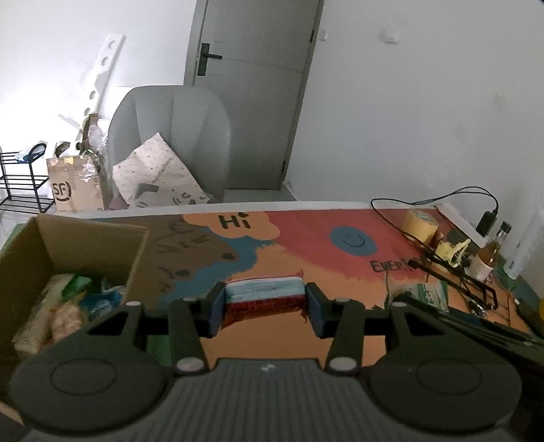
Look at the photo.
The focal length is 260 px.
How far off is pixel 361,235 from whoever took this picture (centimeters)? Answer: Approx. 49.8 cm.
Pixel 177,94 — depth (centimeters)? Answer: Approx. 88.9 cm.
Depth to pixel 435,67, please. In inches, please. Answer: Approx. 29.9 in.
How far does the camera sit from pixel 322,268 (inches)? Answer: Approx. 15.6 in.
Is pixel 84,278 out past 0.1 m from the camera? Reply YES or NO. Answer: YES.
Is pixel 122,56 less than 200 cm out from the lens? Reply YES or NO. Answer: YES.
